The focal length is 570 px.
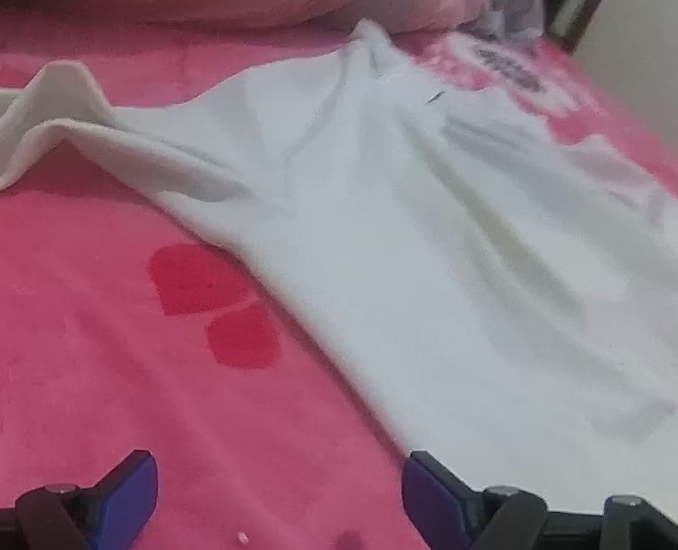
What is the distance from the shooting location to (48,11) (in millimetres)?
413

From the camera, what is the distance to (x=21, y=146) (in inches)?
9.21

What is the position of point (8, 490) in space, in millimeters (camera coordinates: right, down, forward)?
(-101, 66, 143)

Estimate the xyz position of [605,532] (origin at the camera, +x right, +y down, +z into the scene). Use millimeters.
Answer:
(44, 40, 77)

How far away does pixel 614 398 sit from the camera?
10.74 inches

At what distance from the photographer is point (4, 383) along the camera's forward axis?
0.554ft

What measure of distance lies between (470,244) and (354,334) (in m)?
0.124

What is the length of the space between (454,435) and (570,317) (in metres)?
0.137

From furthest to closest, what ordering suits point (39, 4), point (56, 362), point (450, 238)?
1. point (39, 4)
2. point (450, 238)
3. point (56, 362)

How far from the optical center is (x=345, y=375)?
229 millimetres

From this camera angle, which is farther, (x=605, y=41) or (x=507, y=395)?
(x=605, y=41)

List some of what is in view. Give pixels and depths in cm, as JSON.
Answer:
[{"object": "shirt", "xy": [467, 267], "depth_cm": 31.6}]

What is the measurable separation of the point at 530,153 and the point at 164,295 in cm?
34.7

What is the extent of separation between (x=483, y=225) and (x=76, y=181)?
0.801 ft

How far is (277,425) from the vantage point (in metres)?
0.200

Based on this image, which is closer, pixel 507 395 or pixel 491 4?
pixel 507 395

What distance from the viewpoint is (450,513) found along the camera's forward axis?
0.106 m

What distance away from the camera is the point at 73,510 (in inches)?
3.42
